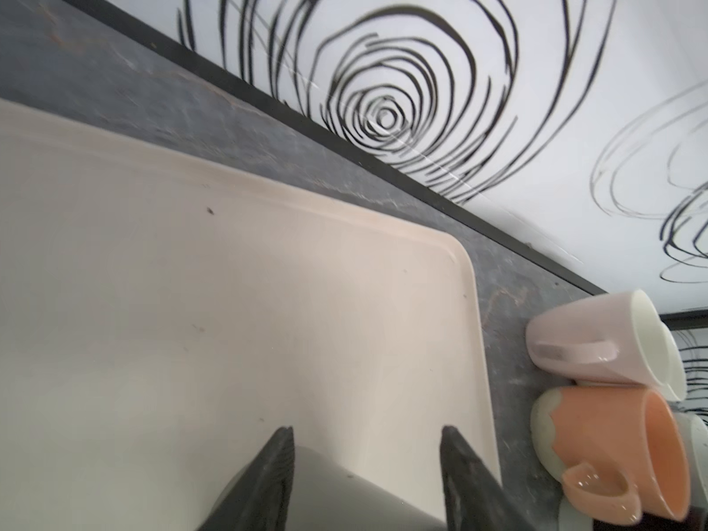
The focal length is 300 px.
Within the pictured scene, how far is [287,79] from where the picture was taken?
0.25m

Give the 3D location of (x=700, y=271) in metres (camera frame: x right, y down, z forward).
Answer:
(0.547, 0.009, 0.442)

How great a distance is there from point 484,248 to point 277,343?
0.25 meters

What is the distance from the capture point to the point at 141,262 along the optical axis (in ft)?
0.52

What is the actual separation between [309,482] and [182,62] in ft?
0.90

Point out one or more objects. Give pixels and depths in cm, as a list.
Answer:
- mug (335, 496): 17.4 cm

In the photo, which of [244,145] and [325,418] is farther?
[244,145]

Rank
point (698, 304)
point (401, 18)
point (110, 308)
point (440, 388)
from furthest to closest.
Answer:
point (698, 304)
point (440, 388)
point (401, 18)
point (110, 308)

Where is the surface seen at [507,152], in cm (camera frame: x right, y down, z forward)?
(15.5, -10.5, 29.1)

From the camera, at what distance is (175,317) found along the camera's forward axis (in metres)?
0.16

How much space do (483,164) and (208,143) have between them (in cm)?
25.6

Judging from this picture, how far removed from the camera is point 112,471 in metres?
0.13

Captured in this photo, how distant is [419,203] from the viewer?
290 mm

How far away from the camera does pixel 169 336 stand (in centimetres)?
15.6

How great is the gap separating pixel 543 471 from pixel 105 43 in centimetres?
46.9

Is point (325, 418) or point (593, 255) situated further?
point (593, 255)

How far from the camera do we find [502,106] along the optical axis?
25.1 centimetres

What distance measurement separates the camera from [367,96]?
0.26 metres
